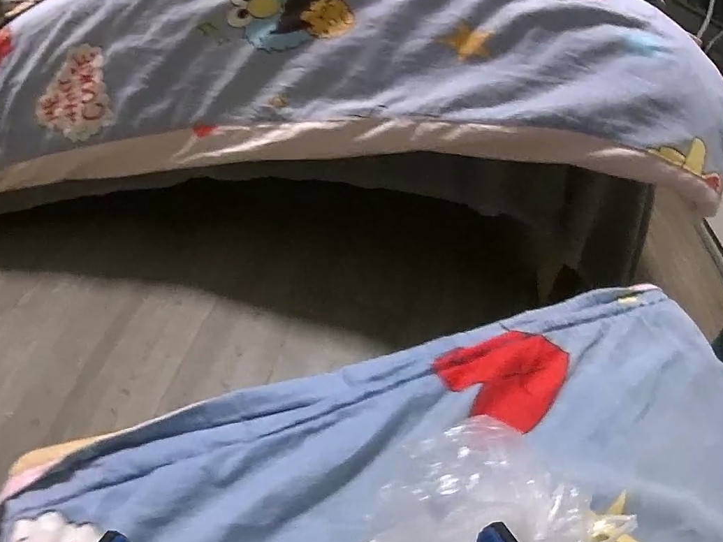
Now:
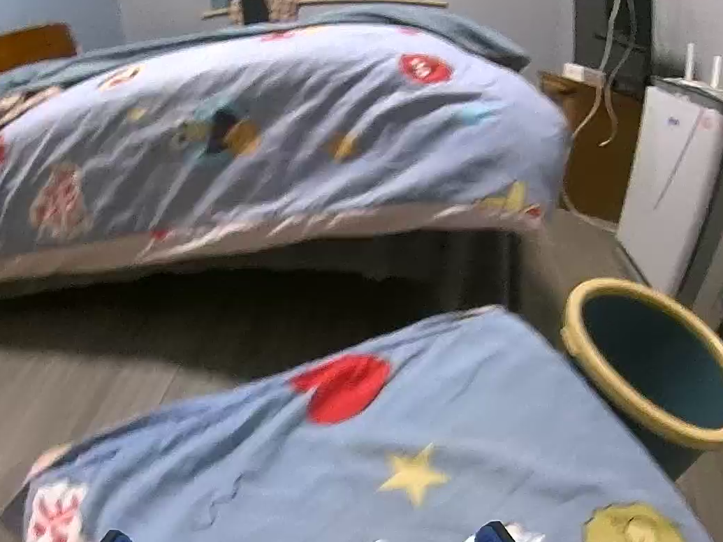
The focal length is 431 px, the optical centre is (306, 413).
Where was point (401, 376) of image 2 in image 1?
[579, 375]
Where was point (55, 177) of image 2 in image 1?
[70, 65]
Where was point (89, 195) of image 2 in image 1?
[112, 84]
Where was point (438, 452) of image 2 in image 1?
[632, 504]
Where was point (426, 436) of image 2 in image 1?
[616, 477]
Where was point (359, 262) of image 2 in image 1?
[467, 190]
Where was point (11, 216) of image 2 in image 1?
[15, 115]
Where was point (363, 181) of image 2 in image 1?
[498, 90]
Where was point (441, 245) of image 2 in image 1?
[571, 188]
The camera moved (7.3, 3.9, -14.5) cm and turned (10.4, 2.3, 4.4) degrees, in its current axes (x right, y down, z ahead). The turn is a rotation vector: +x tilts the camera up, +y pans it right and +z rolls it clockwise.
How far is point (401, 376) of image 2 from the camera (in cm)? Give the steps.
Same point in image 1: (579, 375)
Lens distortion: too large to triangulate
Depth: about 37.6 cm
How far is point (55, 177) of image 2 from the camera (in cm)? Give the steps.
Same point in image 1: (70, 65)
Lens distortion: too large to triangulate
Depth: about 60.7 cm
